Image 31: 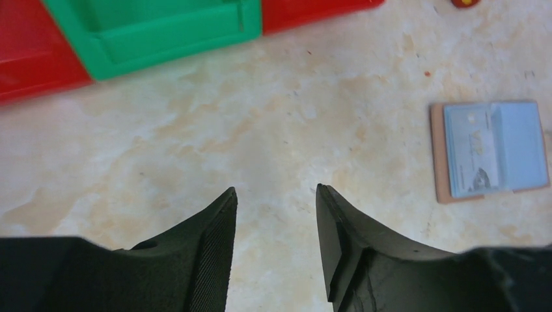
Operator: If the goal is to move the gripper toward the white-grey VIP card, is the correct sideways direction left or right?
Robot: Right
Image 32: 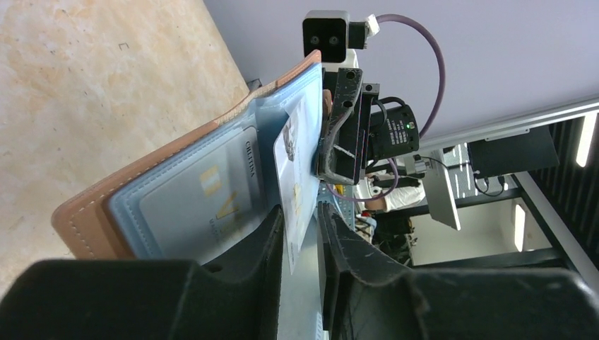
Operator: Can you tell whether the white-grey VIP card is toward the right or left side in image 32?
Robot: Left
